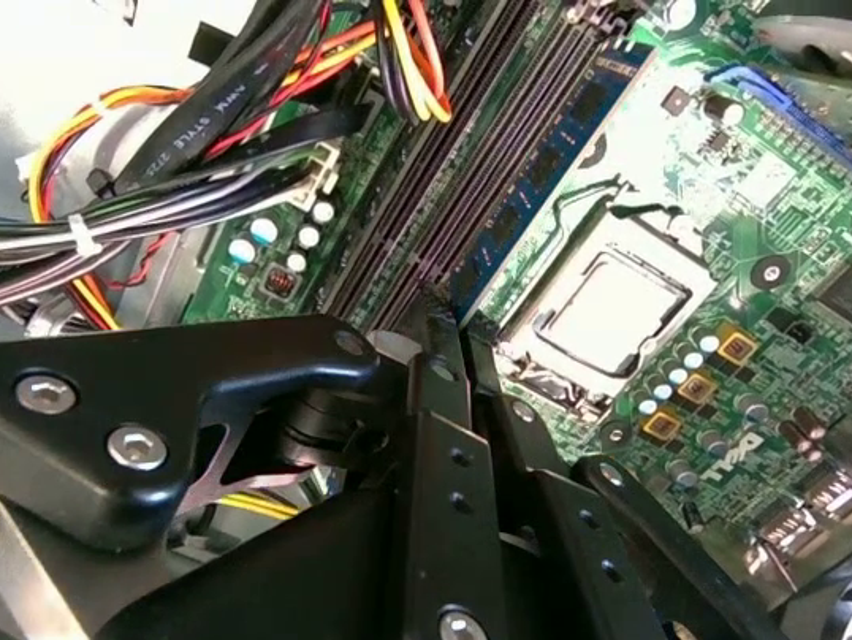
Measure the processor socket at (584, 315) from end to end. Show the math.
True size ≈ 6.0 cm
Endpoints: (530, 374), (662, 233)
Apparent size = √((662 - 530)² + (374 - 233)²) = 193 px
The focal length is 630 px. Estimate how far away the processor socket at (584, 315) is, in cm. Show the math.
Distance = focal length × true size / apparent size = 630 × 6.0 / 193 = 19.6 cm
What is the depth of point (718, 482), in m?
0.244
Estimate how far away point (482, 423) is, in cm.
12.3
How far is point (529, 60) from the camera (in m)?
0.162
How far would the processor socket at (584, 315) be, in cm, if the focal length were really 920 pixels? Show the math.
Distance = focal length × true size / apparent size = 920 × 6.0 / 193 = 28.6 cm
